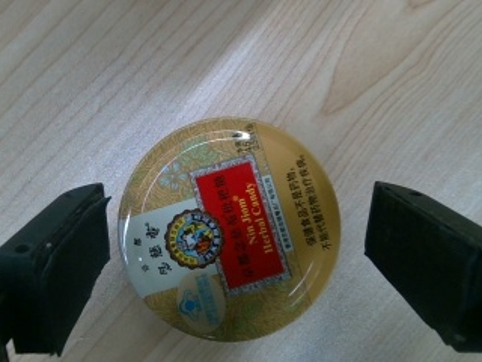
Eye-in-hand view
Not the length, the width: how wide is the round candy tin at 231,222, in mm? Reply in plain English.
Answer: The span of the round candy tin at 231,222 from edge to edge is 67 millimetres.
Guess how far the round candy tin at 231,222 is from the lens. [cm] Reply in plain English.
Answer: The camera sees the round candy tin at 231,222 at a depth of 10.2 centimetres.
